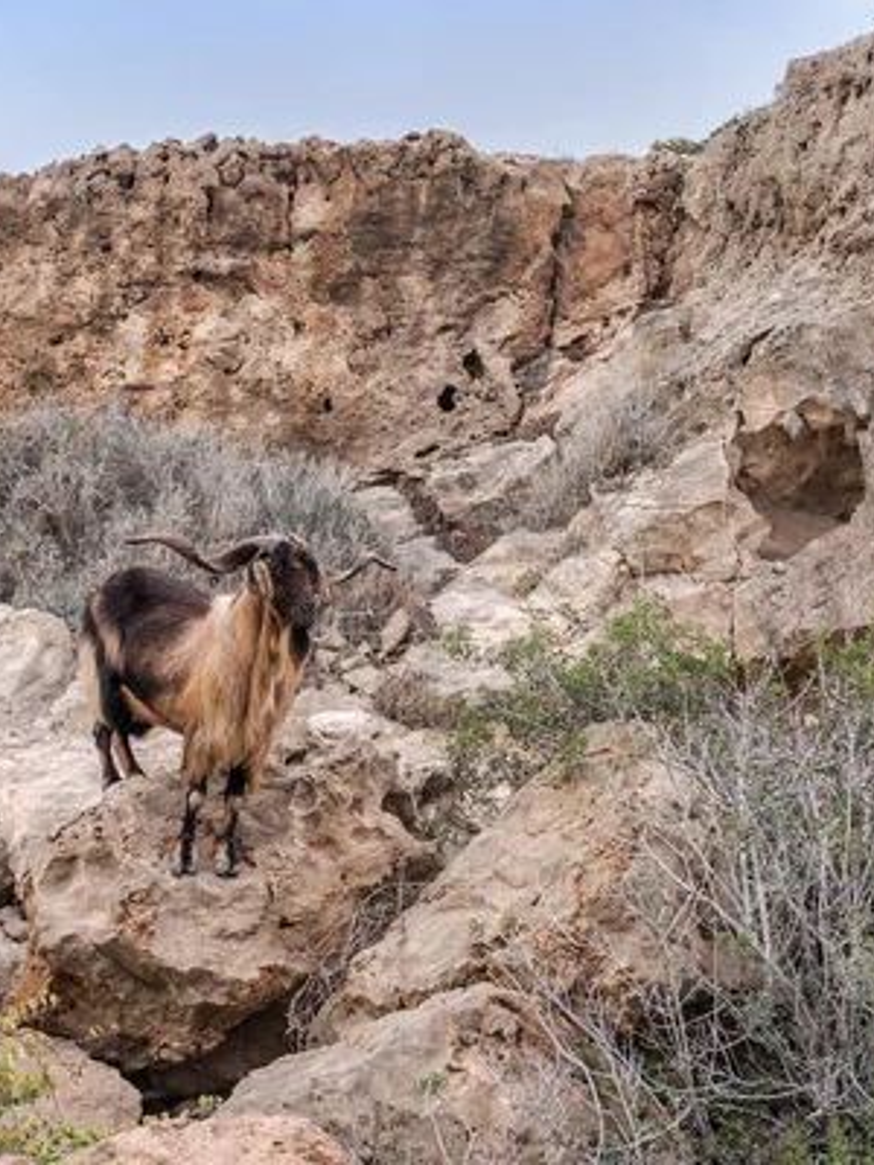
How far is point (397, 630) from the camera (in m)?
9.39
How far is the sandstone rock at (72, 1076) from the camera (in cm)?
434.8
